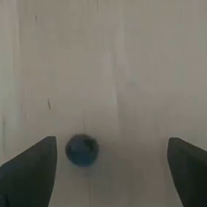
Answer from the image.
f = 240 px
i need the depth for the tiny dark berry located at 81,150
11.2 cm
The point at 40,25 is how far from the tiny dark berry located at 81,150?
6.7 cm
Work out how much farther the point at 64,89 lies from the camera than the point at 40,186 does.
4.0 cm
